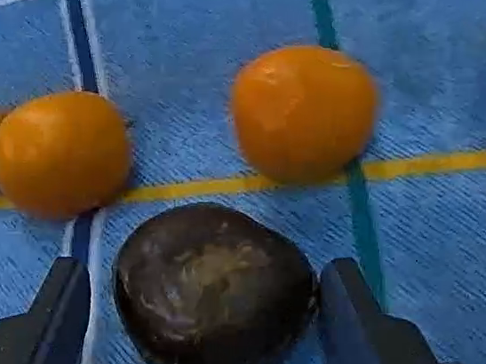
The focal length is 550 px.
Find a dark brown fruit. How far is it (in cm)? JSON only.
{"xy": [218, 297], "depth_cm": 10.2}
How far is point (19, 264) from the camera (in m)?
0.153
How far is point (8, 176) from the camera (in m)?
0.150
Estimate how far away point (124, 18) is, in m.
0.173
